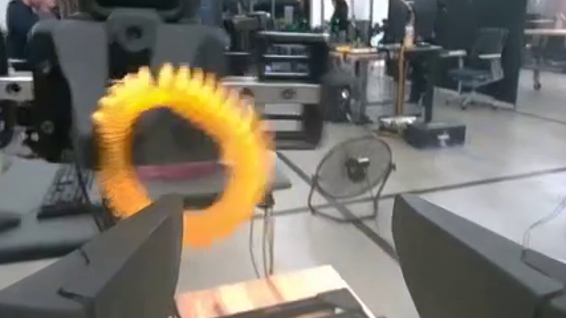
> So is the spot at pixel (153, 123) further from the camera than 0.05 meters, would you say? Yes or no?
Yes
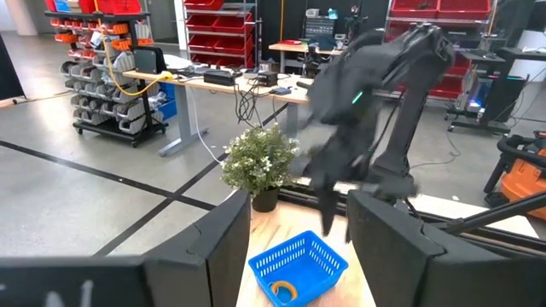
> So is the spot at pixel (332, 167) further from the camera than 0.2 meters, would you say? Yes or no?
Yes
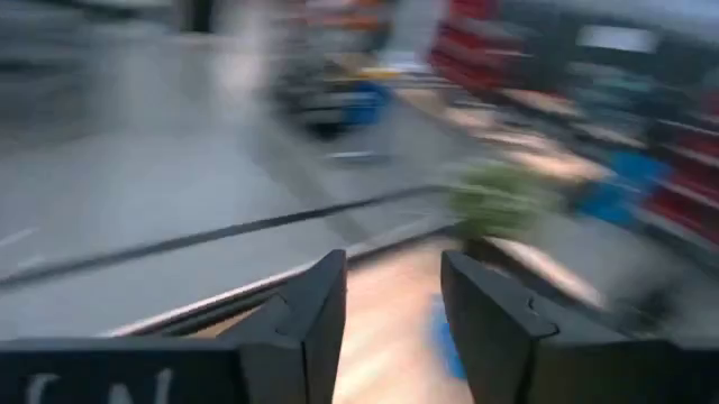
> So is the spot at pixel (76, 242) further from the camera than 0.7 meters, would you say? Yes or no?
Yes
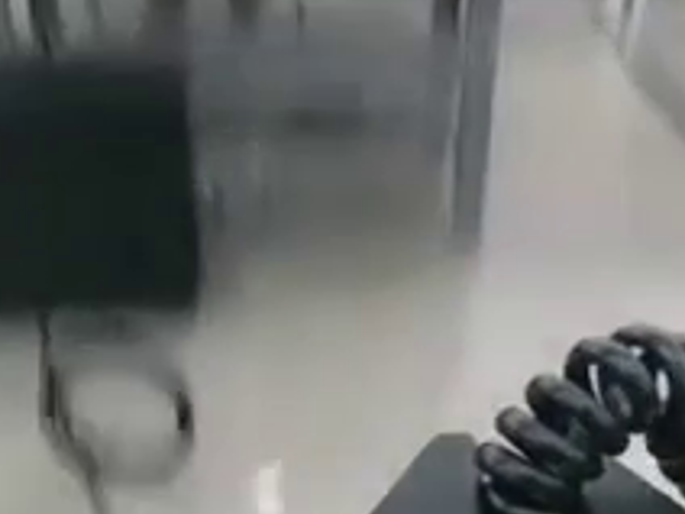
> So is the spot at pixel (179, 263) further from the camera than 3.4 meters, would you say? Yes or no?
No
